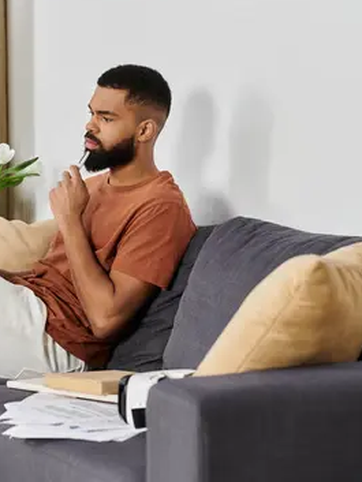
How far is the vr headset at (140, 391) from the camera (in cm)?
183.3
